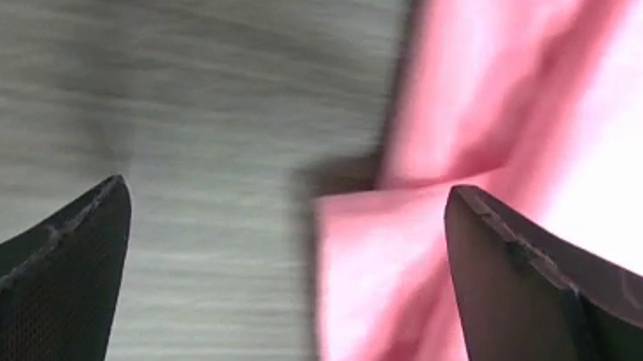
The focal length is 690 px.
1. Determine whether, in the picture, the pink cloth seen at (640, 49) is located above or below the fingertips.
above
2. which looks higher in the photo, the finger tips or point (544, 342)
the finger tips
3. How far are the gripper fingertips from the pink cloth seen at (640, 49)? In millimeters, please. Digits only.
83
